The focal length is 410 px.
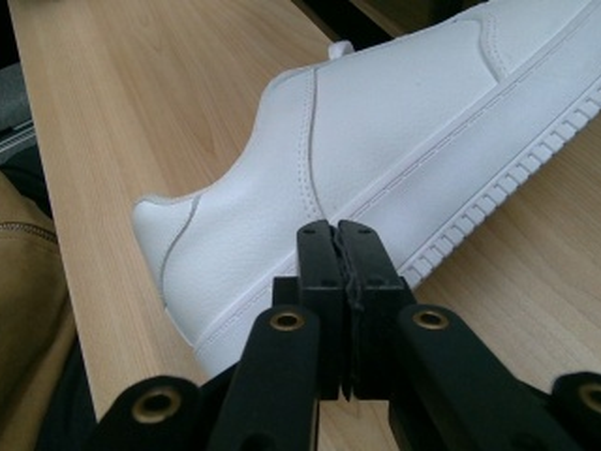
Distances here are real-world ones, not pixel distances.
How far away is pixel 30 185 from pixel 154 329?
0.277 m

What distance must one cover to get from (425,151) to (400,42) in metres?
0.058

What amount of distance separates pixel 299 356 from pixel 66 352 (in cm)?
30.0

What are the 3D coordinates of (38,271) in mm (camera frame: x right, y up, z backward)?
(-192, -34, -297)

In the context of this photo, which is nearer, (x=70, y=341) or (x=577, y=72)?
(x=577, y=72)

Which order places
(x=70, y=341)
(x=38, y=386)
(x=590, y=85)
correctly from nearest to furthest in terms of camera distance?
(x=590, y=85) < (x=38, y=386) < (x=70, y=341)

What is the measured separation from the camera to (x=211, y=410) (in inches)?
2.39

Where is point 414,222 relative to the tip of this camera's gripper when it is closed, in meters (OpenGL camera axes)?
(0.029, 0.007, -0.023)

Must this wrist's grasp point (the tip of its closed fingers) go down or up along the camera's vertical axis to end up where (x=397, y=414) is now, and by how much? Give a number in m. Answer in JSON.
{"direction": "down", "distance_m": 0.027}

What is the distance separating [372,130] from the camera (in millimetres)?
144

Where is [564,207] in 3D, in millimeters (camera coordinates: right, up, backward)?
(142, 10, -219)

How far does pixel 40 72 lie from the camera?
0.382 meters

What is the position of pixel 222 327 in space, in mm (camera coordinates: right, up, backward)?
(-26, -35, -139)

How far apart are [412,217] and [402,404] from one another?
0.076 meters

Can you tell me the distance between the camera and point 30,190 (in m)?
0.402

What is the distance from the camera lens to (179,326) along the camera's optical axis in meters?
0.157

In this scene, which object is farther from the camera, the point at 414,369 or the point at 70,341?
the point at 70,341

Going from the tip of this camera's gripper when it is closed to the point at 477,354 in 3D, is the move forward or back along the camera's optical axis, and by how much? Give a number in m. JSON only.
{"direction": "back", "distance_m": 0.052}

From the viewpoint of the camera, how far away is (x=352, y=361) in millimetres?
80

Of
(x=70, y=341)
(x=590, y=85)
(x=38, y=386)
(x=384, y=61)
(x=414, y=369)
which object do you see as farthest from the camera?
(x=70, y=341)

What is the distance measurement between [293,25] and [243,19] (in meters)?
0.051

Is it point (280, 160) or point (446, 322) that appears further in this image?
point (280, 160)

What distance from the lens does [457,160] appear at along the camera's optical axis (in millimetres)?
138

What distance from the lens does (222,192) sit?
146 mm

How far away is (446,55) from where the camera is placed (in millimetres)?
152

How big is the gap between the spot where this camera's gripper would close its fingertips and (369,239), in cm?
1.9
